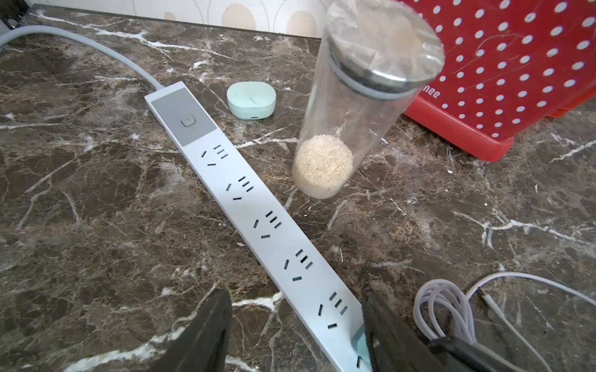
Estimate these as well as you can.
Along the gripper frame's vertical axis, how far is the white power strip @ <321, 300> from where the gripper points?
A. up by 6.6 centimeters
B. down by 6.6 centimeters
B
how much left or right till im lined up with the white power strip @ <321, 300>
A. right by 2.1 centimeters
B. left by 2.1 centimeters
A
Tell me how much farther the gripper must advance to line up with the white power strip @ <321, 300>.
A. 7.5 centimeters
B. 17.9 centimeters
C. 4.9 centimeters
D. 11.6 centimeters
C
